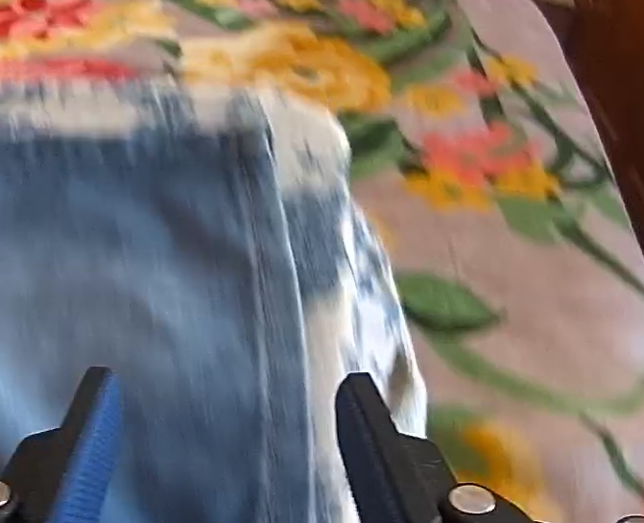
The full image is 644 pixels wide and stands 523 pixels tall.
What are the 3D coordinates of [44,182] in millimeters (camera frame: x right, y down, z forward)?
(-116, -33, 227)

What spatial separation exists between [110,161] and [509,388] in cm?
41.1

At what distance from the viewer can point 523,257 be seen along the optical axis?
2.080 ft

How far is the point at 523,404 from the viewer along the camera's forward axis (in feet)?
1.648

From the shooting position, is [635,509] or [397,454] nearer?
[397,454]

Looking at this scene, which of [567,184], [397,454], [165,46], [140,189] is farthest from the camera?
[165,46]

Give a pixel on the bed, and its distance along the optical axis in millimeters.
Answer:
(512,191), 706 millimeters

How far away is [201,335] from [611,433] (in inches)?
17.93

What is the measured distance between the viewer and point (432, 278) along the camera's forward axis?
59.8cm

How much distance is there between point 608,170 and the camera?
77.9 cm

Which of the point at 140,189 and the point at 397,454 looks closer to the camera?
the point at 397,454

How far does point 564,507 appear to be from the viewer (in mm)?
441

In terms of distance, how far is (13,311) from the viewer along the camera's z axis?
0.191 meters

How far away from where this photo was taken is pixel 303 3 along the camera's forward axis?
0.991 m

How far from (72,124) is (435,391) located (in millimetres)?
378

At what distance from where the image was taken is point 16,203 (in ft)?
0.718

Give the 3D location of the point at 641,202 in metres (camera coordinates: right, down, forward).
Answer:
(0.846, -0.139, 1.384)

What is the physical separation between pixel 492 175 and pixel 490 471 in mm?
393
